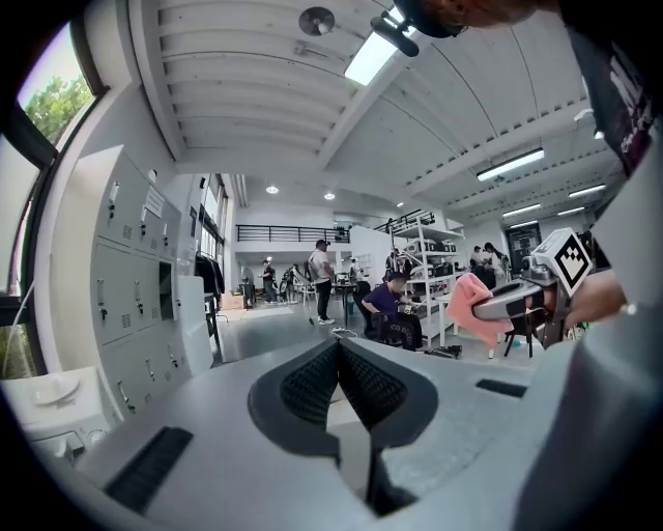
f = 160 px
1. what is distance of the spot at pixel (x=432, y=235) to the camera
2.55 m
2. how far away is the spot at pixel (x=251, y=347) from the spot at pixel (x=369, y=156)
3.20 m
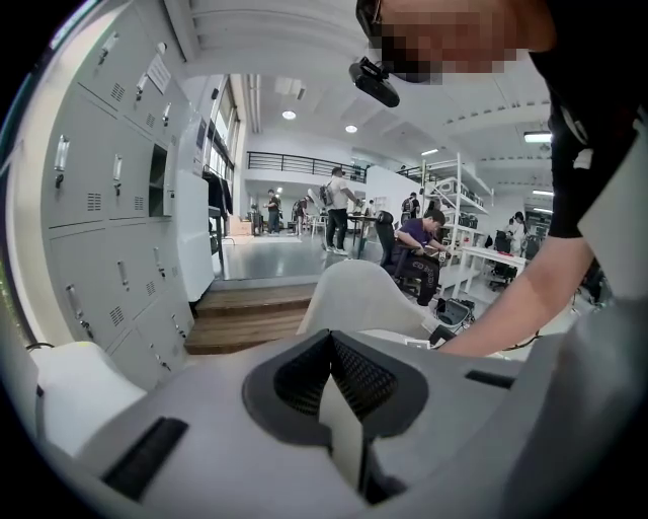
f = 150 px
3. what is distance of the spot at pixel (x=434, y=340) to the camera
0.41 m
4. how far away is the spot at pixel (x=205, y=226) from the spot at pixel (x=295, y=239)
2.97 m
